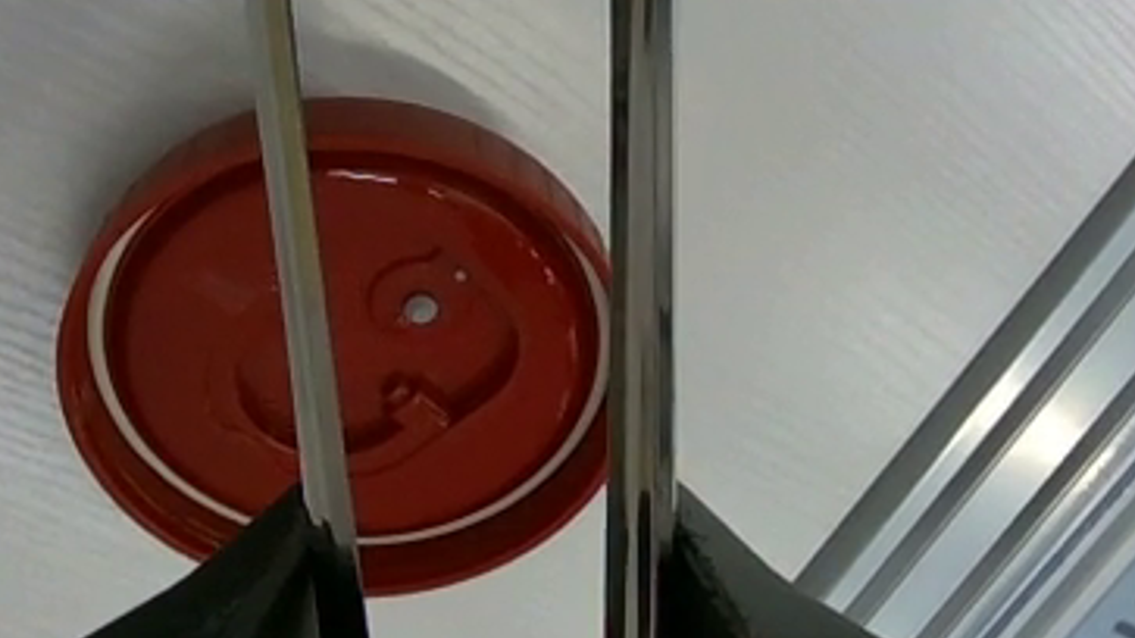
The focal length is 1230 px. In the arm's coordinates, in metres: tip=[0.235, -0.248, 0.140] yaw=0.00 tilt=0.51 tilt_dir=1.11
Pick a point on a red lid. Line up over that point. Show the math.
Red lid: pixel (467, 267)
Spot straight below the gripper: (366, 247)
Offset right in the image ~ 0.020 m
Offset up in the image ~ -0.006 m
Image right, in the arm's axes = (cos(yaw), sin(yaw)) = (cos(0.00), sin(0.00)) = (1.000, 0.000)
Image up, in the arm's axes = (-sin(yaw), cos(yaw)) = (0.000, 1.000)
Move = offset right * image right + offset up * image up = 0.020 * (1.000, 0.000) + (-0.006) * (0.000, 1.000) = (0.020, -0.006) m
Target = tip + move = (0.235, -0.248) + (0.020, -0.006) = (0.255, -0.254) m
Length of the move = sqrt(0.020**2 + (-0.006)**2) = 0.021 m
Lined up to begin with (within 0.02 m)? 0.021 >= 0.02, so no
